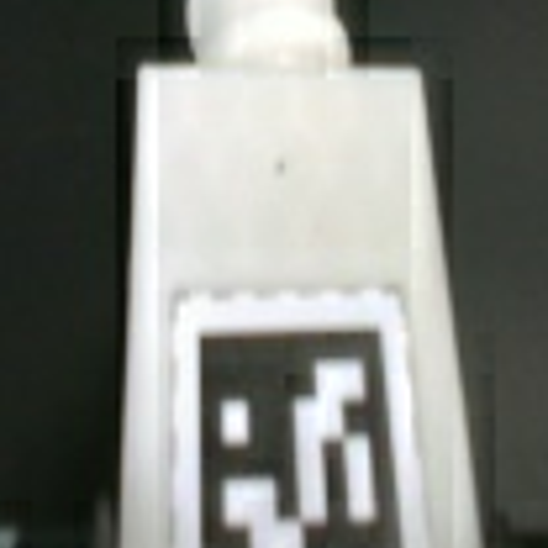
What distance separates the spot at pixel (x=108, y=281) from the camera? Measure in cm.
Around 13.0 cm.
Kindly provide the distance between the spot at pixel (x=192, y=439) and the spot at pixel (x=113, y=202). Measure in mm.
It's about 66 mm.
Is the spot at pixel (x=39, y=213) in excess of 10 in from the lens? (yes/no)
no
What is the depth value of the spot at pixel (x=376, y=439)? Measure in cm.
Its depth is about 7.6 cm.
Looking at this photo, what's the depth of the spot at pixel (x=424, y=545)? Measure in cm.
Estimated at 7.5 cm.
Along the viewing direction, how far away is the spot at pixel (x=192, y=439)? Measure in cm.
Maybe 7.4 cm.
